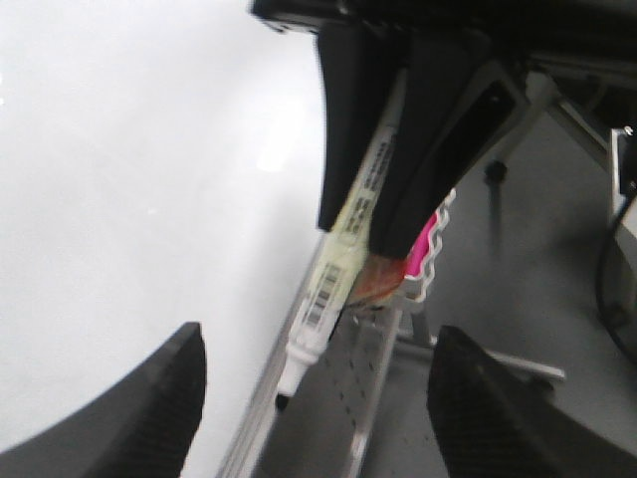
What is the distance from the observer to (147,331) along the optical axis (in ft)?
0.86

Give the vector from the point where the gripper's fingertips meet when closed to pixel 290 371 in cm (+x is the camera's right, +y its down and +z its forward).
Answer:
(-0.9, 1.8, 4.9)

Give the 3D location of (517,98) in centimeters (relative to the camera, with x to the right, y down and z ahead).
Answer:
(5.7, -3.5, 14.1)

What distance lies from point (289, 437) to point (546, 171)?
4.781ft

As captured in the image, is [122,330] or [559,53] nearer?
[559,53]

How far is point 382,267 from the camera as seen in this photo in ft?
0.57

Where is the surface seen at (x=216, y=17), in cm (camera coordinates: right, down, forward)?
(-7.4, -14.6, 35.9)

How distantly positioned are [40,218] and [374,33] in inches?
7.71

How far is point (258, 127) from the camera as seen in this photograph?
0.35m

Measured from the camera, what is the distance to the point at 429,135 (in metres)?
0.15

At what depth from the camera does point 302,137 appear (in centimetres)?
37.4

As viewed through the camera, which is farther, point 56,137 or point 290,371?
point 56,137

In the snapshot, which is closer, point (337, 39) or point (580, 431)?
point (580, 431)

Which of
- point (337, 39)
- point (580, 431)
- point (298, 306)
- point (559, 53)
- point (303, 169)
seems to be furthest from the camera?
point (303, 169)

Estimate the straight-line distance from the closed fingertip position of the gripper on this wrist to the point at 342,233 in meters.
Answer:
0.06

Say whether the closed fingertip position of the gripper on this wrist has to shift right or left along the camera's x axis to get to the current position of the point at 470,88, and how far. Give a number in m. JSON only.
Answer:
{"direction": "right", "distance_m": 0.043}

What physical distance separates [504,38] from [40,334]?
9.17 inches

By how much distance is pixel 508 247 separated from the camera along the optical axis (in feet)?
4.42

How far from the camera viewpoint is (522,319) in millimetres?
1213

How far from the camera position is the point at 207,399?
0.27 meters

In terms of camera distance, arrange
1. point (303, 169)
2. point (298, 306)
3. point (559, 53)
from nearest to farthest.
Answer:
point (559, 53) < point (298, 306) < point (303, 169)

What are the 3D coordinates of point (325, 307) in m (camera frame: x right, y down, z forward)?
(0.002, 0.029, 0.162)

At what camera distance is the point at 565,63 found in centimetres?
13.7

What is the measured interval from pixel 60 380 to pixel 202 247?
0.331 feet

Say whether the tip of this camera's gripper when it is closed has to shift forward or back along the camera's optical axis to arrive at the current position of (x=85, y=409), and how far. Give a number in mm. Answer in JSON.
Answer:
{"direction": "back", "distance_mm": 42}

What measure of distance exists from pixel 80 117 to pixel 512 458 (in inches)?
10.95

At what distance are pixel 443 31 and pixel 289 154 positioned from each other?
229mm
